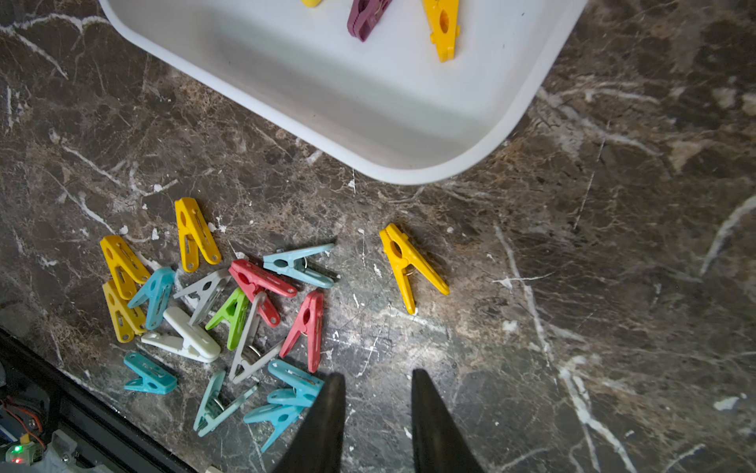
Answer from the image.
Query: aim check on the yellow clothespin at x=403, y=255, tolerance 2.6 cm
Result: Yep.
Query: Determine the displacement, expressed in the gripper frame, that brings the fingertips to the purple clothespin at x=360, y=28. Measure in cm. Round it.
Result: Left by 1 cm, up by 12 cm, forward by 14 cm.
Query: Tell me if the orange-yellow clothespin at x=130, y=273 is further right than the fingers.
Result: Nope.
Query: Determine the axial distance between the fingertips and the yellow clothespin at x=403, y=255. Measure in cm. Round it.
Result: 8 cm.
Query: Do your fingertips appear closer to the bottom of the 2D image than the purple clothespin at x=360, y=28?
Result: Yep.
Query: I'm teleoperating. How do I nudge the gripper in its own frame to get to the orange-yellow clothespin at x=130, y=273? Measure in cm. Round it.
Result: Left by 22 cm, down by 5 cm, forward by 13 cm.
